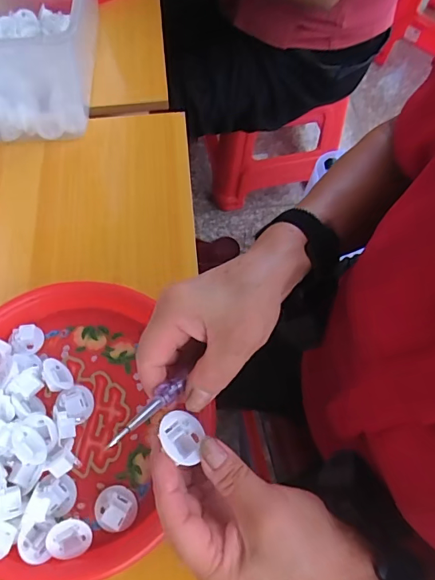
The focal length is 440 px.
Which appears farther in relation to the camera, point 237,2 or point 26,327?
point 237,2

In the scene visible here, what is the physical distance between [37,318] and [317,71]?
0.633 m

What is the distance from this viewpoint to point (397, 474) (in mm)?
247

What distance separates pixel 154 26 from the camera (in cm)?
74.4

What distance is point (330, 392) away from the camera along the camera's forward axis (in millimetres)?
335

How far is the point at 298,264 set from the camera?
11.89 inches

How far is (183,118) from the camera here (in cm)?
55.2

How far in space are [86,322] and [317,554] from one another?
0.897 ft

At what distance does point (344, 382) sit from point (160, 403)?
0.414ft

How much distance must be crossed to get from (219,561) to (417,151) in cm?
28.0

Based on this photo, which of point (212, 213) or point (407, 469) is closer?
point (407, 469)

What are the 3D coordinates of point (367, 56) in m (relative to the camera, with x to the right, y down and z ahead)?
(0.258, -0.405, 0.785)

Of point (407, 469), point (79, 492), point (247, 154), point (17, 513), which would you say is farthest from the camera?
point (247, 154)

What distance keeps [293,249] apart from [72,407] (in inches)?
8.84

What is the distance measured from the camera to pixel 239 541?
0.244 meters

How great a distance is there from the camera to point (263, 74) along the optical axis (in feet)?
2.419

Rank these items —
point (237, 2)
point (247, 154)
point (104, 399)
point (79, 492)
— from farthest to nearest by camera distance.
point (247, 154) → point (237, 2) → point (104, 399) → point (79, 492)

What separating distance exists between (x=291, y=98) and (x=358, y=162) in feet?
1.560

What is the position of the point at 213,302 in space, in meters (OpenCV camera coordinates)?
(-0.003, 0.008, 0.259)

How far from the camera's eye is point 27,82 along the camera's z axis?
52.0 cm

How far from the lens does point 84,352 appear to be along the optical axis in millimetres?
399

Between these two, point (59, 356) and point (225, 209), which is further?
point (225, 209)

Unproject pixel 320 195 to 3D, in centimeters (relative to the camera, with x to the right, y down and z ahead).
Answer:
(8.0, -7.4, 35.1)
